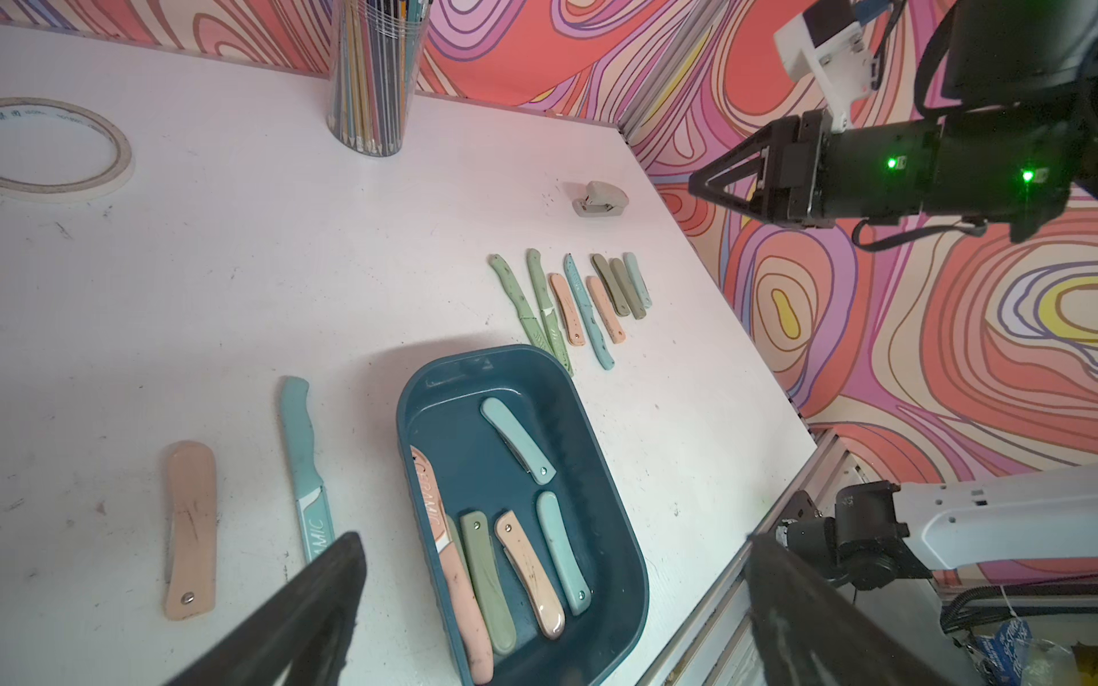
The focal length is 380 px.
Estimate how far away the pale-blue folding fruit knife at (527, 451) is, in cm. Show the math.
Real span ≈ 9.4 cm
Opposite edges: (486, 399), (550, 481)
Apparent span = sqrt((550 - 486)^2 + (481 - 399)^2) = 104 px
Distance = focal length * real span / apparent span = 380 * 9.4 / 104 = 34.3 cm
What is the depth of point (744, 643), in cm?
40.0
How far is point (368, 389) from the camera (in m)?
0.333
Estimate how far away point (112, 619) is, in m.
0.213
